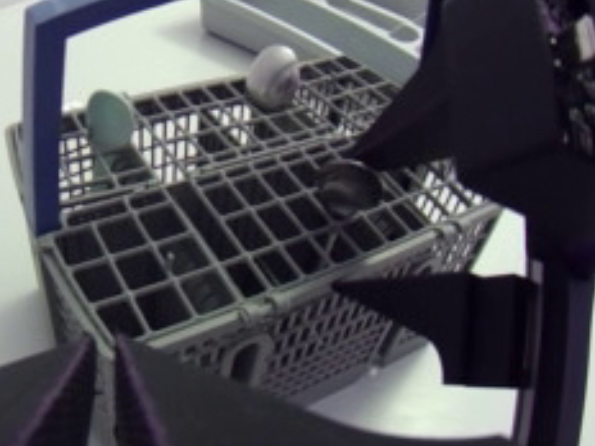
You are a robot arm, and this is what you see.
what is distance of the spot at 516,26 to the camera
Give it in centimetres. 9.9
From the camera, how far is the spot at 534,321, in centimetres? 14.8
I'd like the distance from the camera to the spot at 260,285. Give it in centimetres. 21.4
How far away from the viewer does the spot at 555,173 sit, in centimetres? 10.0
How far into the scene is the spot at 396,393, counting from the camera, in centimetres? 33.0
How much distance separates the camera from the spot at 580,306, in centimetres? 14.8
